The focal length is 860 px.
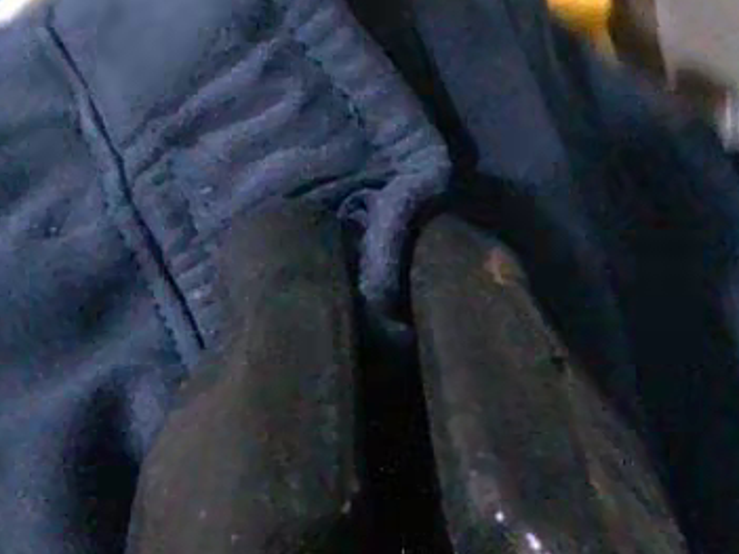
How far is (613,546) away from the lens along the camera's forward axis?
0.184ft

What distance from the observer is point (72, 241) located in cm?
10.5

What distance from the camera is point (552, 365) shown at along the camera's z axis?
6.7cm

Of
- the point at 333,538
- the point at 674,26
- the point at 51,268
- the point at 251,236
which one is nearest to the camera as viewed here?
the point at 333,538

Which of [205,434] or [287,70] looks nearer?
[205,434]

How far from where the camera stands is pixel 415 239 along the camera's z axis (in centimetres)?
8.8

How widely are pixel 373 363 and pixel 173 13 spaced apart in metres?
0.059

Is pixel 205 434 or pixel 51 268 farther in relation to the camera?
pixel 51 268

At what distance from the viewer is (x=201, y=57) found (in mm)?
103

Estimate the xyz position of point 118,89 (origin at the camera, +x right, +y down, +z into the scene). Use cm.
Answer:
(-3.3, -2.5, 11.0)

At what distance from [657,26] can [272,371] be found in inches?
9.39

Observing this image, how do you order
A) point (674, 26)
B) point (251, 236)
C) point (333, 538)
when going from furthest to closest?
point (674, 26) > point (251, 236) > point (333, 538)

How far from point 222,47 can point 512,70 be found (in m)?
0.038

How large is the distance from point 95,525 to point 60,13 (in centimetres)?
7.4

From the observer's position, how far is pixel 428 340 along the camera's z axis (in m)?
0.070

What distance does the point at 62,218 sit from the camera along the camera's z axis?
0.109 metres

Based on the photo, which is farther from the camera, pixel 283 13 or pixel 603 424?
pixel 283 13

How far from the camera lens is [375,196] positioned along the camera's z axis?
3.60 inches

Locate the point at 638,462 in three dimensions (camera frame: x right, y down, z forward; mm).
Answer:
(19, 13, 65)

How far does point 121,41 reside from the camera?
11.2 cm

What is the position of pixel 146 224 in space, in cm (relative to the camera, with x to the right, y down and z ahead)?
(-2.7, -0.7, 10.4)

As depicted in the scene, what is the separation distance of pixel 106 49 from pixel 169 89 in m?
0.017

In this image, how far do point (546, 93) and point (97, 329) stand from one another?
6.5 centimetres
